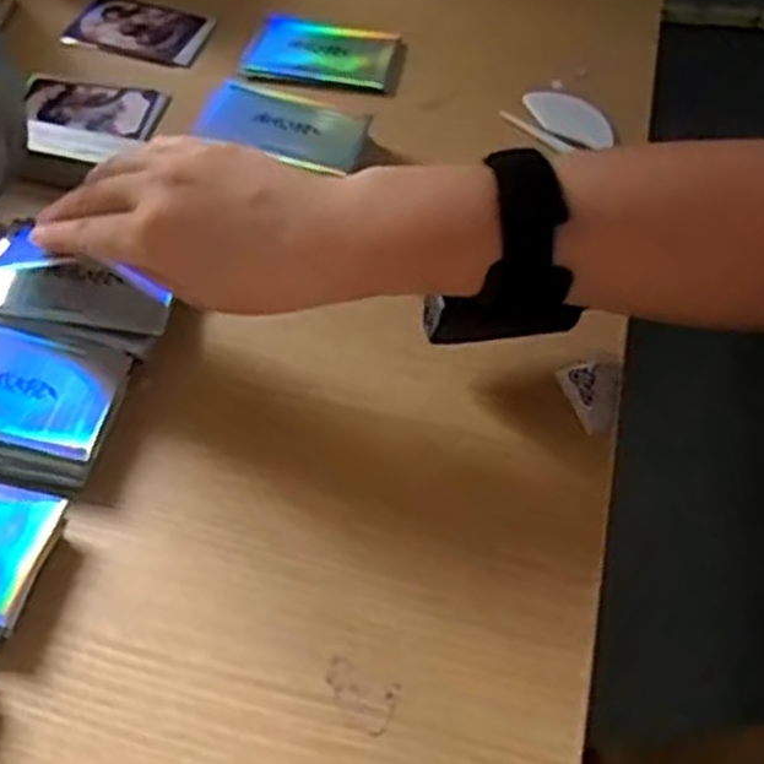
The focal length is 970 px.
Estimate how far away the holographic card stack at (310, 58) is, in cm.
63.8
